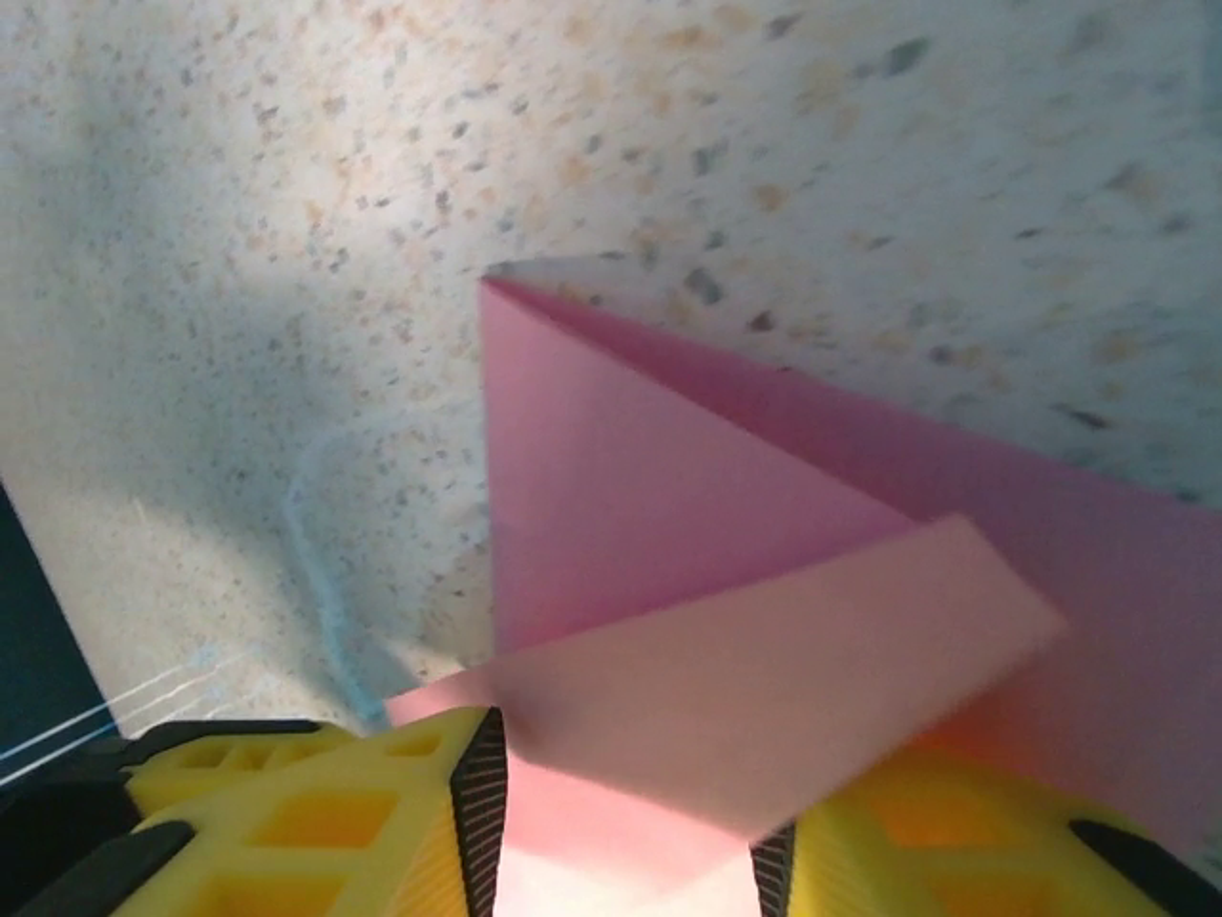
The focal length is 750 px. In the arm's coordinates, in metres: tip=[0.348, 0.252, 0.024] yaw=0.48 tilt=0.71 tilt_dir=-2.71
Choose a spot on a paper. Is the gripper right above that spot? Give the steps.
Paper: pixel (726, 633)
Spot straight below the gripper: (651, 721)
Gap right in the image: about 0.008 m
Gap up in the image: about 0.015 m
Image right, in the arm's axes = (cos(yaw), sin(yaw)) = (cos(0.48), sin(0.48)) = (0.887, 0.462)
Image up, in the arm's axes = (-sin(yaw), cos(yaw)) = (-0.462, 0.887)
Move = gap right * image right + gap up * image up = 0.008 * (0.887, 0.462) + 0.015 * (-0.462, 0.887) = (0.000, 0.017) m
New position = tip + move = (0.348, 0.252) + (0.000, 0.017) = (0.348, 0.269) m
Distance to move = sqrt(0.000^2 + 0.017^2) = 0.017 m
Lined up (within 0.02 m)? 0.017 < 0.02, so yes
